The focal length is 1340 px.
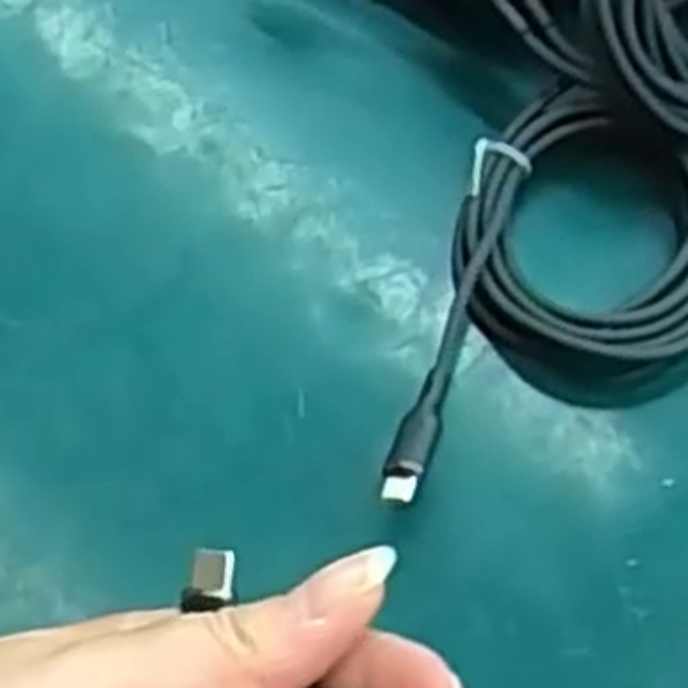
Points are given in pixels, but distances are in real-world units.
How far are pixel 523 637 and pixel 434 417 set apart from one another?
0.192 ft

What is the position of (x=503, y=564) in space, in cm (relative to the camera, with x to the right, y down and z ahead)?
(4.0, 5.6, 33.8)

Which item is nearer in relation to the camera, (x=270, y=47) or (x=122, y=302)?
(x=122, y=302)

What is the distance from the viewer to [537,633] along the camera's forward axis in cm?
33.1

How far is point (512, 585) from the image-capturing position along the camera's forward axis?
33.6 centimetres

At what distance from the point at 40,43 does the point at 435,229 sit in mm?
136

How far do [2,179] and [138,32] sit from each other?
0.218 ft

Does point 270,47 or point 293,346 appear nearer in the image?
point 293,346

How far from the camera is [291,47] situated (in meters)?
0.418

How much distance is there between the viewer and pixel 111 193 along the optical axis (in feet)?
1.265

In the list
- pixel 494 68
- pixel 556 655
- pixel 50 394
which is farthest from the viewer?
pixel 494 68

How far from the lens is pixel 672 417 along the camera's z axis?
1.185ft

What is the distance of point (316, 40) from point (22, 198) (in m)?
0.105

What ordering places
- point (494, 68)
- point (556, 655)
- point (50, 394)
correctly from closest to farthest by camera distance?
point (556, 655)
point (50, 394)
point (494, 68)

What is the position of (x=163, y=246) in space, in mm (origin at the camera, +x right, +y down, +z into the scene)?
(-51, -27, 379)

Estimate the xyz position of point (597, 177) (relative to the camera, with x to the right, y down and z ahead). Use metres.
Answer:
(0.073, -0.048, 0.398)

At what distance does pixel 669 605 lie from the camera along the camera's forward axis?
336 millimetres

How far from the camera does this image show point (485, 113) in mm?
403

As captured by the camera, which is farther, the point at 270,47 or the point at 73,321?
the point at 270,47

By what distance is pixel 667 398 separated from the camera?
1.196 feet

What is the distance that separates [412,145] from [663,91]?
7.1cm

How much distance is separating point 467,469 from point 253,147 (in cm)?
11.8

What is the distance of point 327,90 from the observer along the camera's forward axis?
0.408 m
